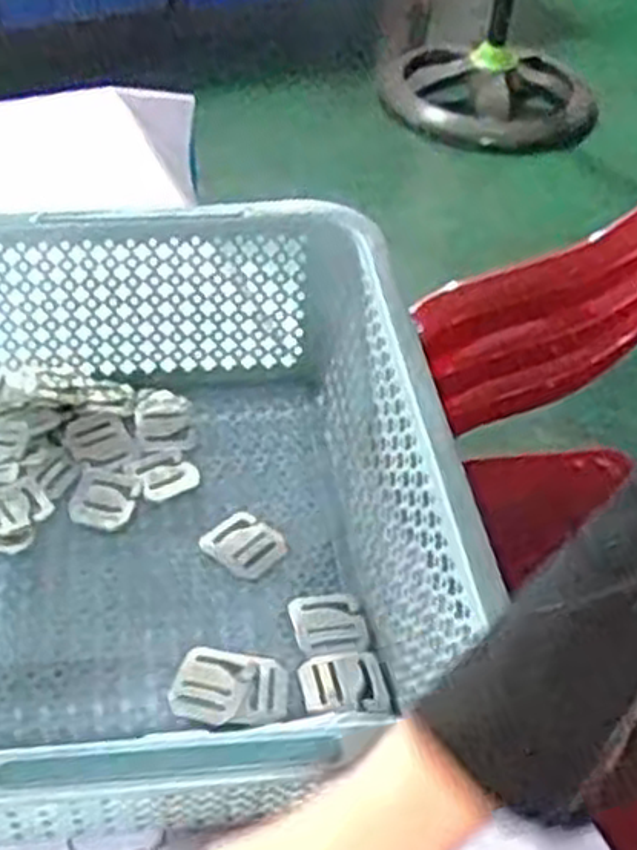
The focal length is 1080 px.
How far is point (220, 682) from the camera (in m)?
0.549
